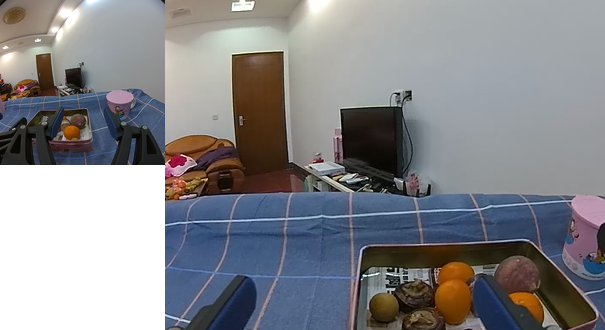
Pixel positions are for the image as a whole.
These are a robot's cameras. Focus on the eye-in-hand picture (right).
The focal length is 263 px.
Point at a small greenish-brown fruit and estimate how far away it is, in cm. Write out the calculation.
Location: (384, 307)
Edges: (368, 307), (399, 307)
Span in pixels = 399 - 368 = 31 px
Physical span ~ 2.7 cm
Depth = focal length * physical span / span in pixels = 263 * 2.7 / 31 = 22.9 cm
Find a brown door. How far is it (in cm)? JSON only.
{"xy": [259, 111], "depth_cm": 391.1}
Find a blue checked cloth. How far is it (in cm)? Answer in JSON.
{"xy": [294, 248], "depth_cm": 33.1}
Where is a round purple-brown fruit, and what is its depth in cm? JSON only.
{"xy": [517, 274], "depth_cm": 21.4}
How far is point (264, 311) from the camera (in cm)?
23.8
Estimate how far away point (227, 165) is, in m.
2.951
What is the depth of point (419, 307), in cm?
22.3
